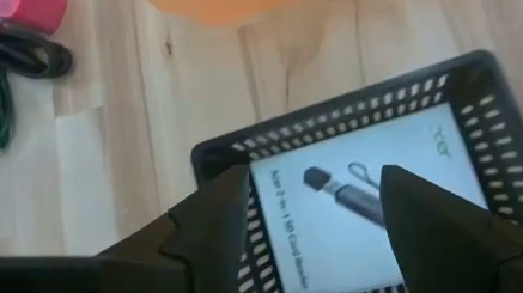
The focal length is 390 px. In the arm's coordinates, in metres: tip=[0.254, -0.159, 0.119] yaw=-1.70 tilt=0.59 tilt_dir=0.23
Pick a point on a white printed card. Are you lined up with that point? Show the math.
White printed card: pixel (360, 212)
Spot straight below the gripper: (345, 183)
Error right in the picture: about 0.008 m
Error up in the picture: about -0.016 m
Picture right, in the arm's axes = (cos(yaw), sin(yaw)) = (cos(-1.70), sin(-1.70)) = (-0.129, -0.992)
Picture up, in the arm's axes = (-sin(yaw), cos(yaw)) = (0.992, -0.129)
Move = error right * picture right + error up * picture up = 0.008 * (-0.129, -0.992) + (-0.016) * (0.992, -0.129) = (-0.017, -0.006) m
Target = tip + move = (0.254, -0.159) + (-0.017, -0.006) = (0.237, -0.165) m
Distance to move = sqrt((-0.017)^2 + (-0.006)^2) = 0.018 m
Lined up (within 0.02 m)? 0.018 < 0.02, so yes
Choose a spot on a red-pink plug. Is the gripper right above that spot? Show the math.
Red-pink plug: pixel (24, 2)
Spot straight below the gripper: (345, 183)
Error right in the picture: about -0.219 m
Error up in the picture: about 0.124 m
Picture right, in the arm's axes = (cos(yaw), sin(yaw)) = (cos(-1.70), sin(-1.70)) = (-0.129, -0.992)
Picture up, in the arm's axes = (-sin(yaw), cos(yaw)) = (0.992, -0.129)
Move = error right * picture right + error up * picture up = -0.219 * (-0.129, -0.992) + 0.124 * (0.992, -0.129) = (0.151, 0.201) m
Target = tip + move = (0.254, -0.159) + (0.151, 0.201) = (0.405, 0.042) m
Distance to move = sqrt(0.151^2 + 0.201^2) = 0.251 m
Lined up (within 0.02 m)? 0.251 >= 0.02, so no
